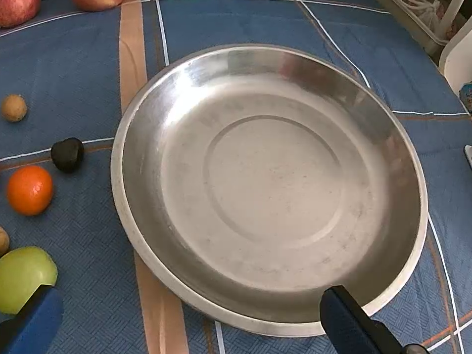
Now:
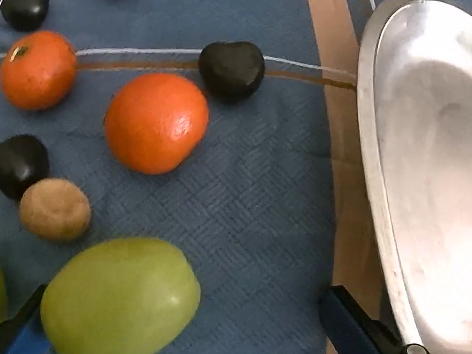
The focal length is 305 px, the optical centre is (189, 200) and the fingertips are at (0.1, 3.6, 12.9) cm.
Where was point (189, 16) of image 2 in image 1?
[51, 127]
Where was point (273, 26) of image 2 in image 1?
[96, 119]
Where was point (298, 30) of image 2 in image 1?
[111, 116]
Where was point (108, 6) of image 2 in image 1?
[11, 129]
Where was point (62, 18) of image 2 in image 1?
out of view
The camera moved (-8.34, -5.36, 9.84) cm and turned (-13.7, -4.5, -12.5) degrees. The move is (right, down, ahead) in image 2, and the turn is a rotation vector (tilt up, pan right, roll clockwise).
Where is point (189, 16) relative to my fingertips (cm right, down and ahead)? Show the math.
Same point in image 1: (51, 127)
Lens distortion: too large to triangulate
Estimated depth ~ 13.7 cm
Right of the camera ~ 0.0 cm
Down from the camera ~ -9.5 cm
Offset = (right, down, depth) - fingertips = (0.0, -9.5, 13.7) - (0.1, 3.6, 12.9) = (-0.1, -13.1, 0.8) cm
Would the fingertips close on that exact spot? no
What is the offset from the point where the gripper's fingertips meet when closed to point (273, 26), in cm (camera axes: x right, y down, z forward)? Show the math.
Same point in image 1: (96, 119)
Lens distortion: too large to triangulate
Estimated depth ~ 13.5 cm
Right of the camera ~ 4.3 cm
Down from the camera ~ -9.0 cm
Offset = (right, down, depth) - fingertips = (4.3, -9.0, 13.5) - (0.1, 3.6, 12.9) = (4.2, -12.6, 0.6) cm
Would the fingertips close on that exact spot? no
